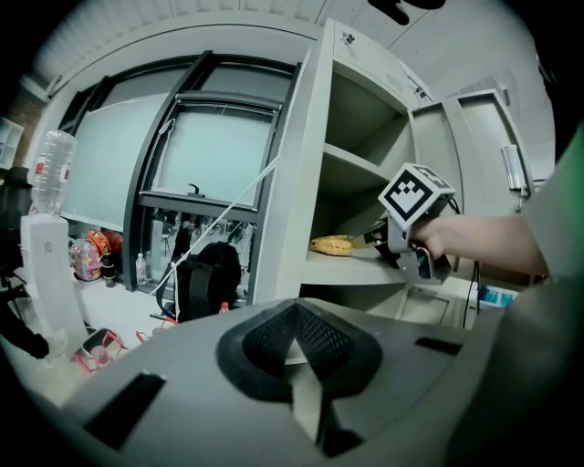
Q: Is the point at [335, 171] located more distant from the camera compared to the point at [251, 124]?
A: No
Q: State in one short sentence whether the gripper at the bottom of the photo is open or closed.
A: The gripper is open.
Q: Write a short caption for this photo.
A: Reaching into a cabinet with a handheld gripper
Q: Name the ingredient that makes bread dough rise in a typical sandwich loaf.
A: Yeast
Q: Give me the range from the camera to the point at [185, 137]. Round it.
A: 72 cm
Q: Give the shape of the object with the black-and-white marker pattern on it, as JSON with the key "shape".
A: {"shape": "cube"}
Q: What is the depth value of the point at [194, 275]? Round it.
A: 49 cm
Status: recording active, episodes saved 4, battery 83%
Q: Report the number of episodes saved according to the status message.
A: 4 episodes
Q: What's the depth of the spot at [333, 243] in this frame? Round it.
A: 27 cm
